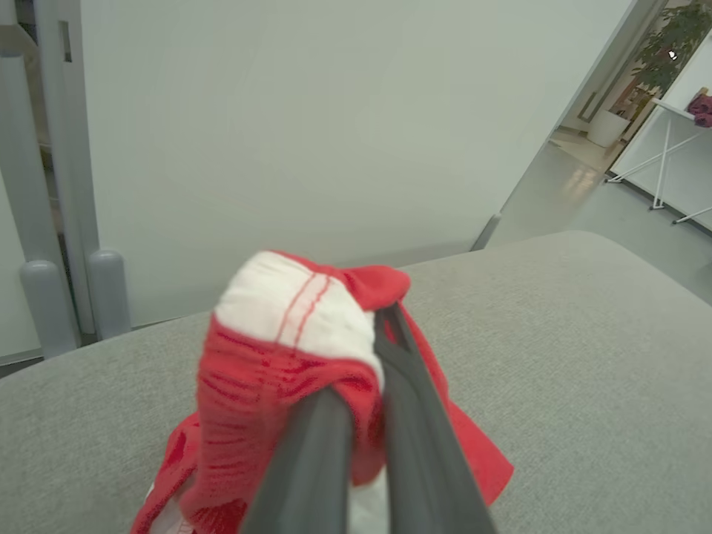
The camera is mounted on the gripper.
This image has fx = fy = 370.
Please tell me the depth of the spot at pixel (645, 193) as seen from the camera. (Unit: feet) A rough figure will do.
10ft from the camera.
